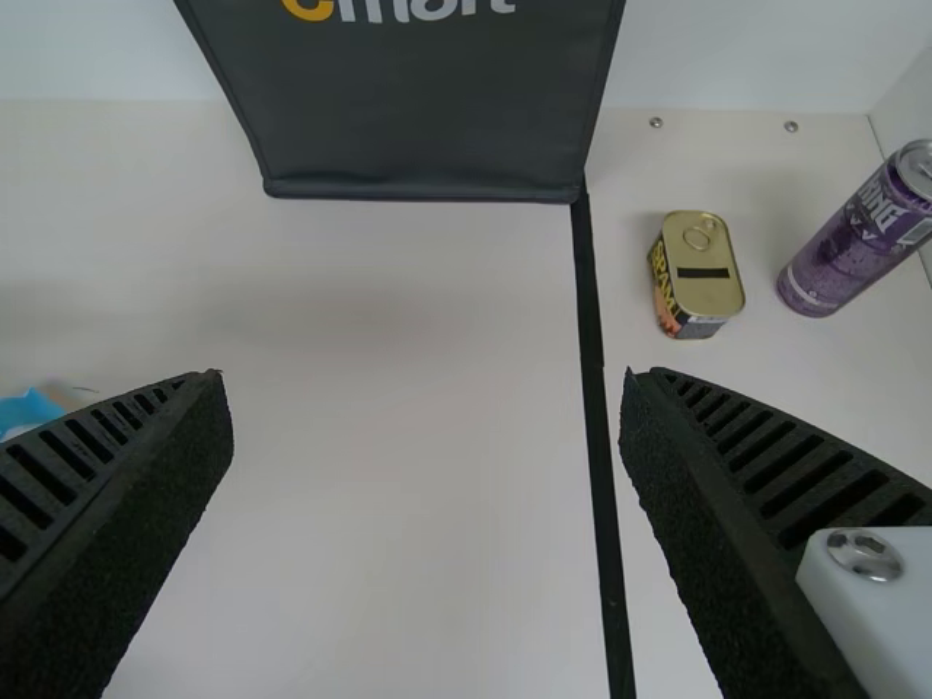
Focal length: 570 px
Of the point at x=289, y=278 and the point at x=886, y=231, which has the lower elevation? point at x=289, y=278
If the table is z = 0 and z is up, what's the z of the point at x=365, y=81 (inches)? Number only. 5.0
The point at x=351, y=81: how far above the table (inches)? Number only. 5.0
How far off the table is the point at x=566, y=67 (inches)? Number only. 5.6
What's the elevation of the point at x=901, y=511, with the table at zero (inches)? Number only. 14.0
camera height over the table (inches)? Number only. 17.0
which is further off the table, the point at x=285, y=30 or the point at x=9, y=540 point at x=9, y=540
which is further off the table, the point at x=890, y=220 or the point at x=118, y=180 point at x=890, y=220
